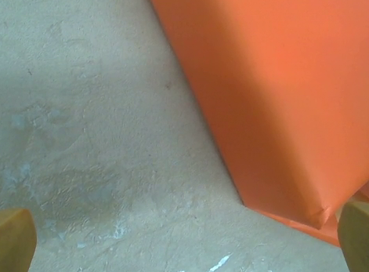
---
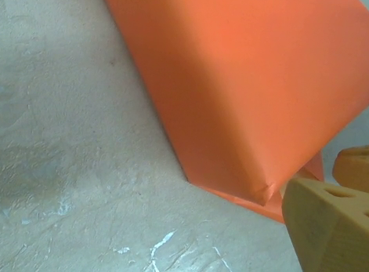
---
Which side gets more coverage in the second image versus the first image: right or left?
right
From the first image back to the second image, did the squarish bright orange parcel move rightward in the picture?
no
